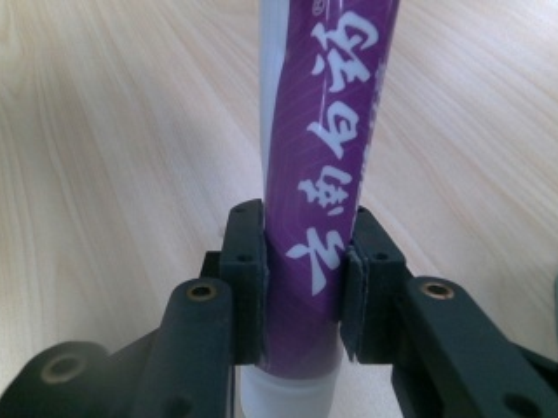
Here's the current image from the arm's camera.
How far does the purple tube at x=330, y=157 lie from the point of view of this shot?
Roughly 0.076 m.
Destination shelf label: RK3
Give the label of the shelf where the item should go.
RK3
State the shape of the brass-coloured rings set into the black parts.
Round
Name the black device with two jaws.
A gripper
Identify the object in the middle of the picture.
It is a purple and white tube with a white cap, probably toothpaste.
